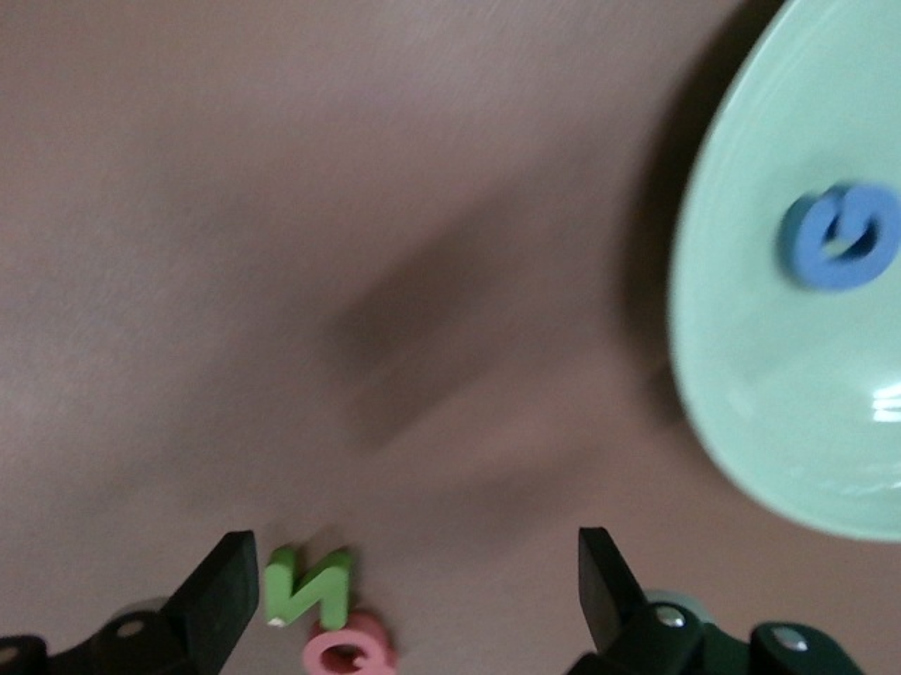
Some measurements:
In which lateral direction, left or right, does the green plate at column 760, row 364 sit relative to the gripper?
right
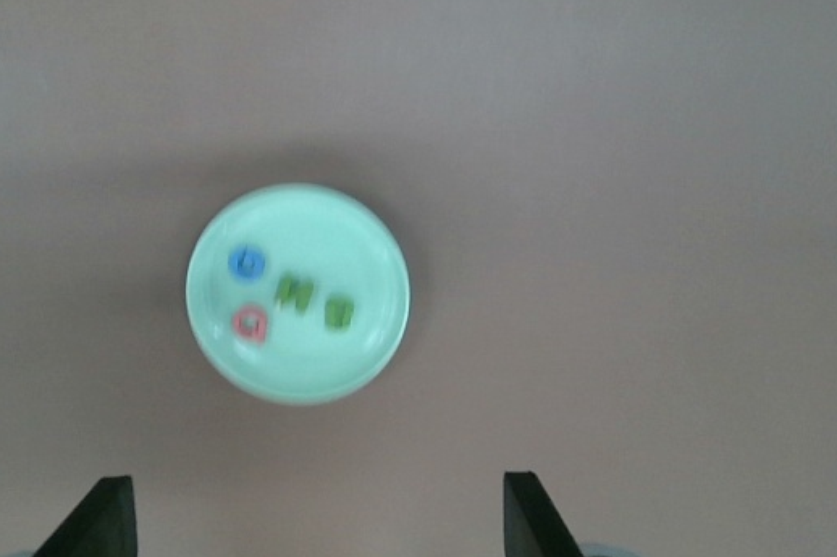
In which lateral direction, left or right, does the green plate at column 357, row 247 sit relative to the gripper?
right
